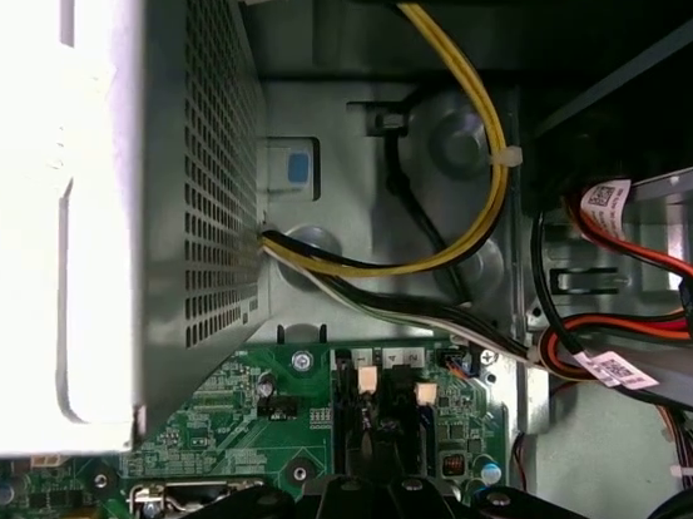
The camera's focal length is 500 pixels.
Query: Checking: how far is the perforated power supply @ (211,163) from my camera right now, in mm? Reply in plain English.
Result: In camera coordinates, the perforated power supply @ (211,163) has a depth of 91 millimeters.
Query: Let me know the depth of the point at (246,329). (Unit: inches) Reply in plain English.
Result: Along the camera's viewing axis, the point at (246,329) is 5.3 inches out.
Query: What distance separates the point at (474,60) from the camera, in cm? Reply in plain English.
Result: From the lens, the point at (474,60) is about 18.8 centimeters away.
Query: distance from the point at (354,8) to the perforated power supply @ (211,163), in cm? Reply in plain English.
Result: The distance from the point at (354,8) to the perforated power supply @ (211,163) is 8.5 centimeters.
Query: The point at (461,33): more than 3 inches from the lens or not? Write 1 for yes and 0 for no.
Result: 1
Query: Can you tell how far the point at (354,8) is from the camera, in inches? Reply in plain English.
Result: The point at (354,8) has a depth from the camera of 5.8 inches.
